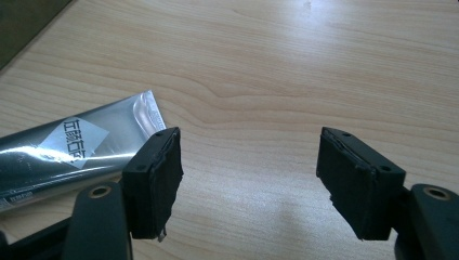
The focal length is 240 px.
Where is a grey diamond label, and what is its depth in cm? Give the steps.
Location: (71, 142)
Endpoints: (58, 160), (87, 121)
Apparent size = sqrt((87 - 58)^2 + (160 - 121)^2) = 49 px
Physical size ≈ 2.9 cm
Distance = focal length * physical size / apparent size = 240 * 2.9 / 49 = 14.2 cm
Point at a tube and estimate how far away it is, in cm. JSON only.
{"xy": [60, 156], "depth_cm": 14.1}
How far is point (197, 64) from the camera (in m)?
0.203
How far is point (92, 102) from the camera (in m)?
0.189
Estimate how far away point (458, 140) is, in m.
0.156
